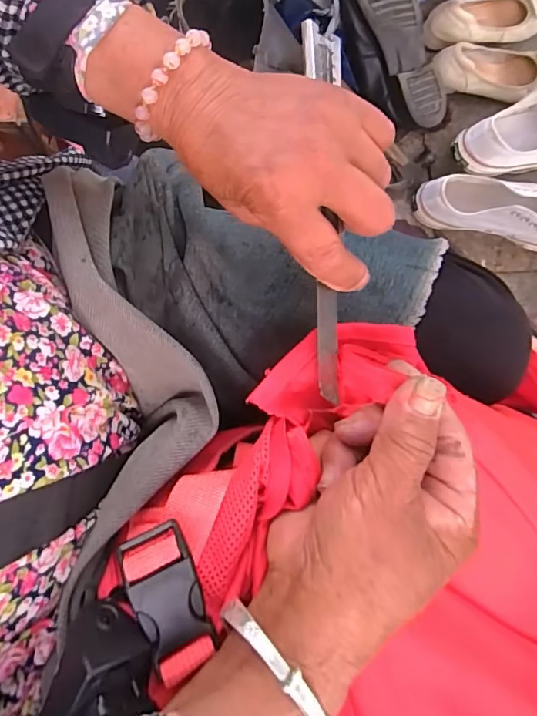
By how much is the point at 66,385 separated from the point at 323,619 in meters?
0.149

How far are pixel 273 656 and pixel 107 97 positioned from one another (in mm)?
247

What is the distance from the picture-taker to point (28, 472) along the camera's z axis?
0.769 feet

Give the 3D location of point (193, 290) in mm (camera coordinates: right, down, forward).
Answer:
(-46, -45, 289)

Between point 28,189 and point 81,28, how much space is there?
0.132 meters

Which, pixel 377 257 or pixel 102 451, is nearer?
pixel 102 451

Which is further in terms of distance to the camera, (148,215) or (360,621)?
(148,215)

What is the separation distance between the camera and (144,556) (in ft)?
0.811

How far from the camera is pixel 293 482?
10.04 inches

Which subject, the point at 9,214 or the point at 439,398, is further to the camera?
the point at 9,214

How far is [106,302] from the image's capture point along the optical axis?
0.848ft

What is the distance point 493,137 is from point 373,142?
527 mm

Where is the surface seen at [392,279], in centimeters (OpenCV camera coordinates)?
(7.6, -5.5, 31.1)

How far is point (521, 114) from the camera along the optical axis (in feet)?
2.218

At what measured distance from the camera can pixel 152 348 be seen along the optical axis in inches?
10.78

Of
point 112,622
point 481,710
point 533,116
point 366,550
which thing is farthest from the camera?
point 533,116

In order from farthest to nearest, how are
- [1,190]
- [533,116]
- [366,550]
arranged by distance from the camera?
1. [533,116]
2. [1,190]
3. [366,550]

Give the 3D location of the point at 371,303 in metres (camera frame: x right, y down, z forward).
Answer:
(0.062, -0.040, 0.308)

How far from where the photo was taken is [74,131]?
0.256m

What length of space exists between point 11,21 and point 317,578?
28.0 cm

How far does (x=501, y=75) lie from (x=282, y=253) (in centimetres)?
67.6

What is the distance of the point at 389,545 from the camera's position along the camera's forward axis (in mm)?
220

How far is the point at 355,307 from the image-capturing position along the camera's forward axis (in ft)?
1.004
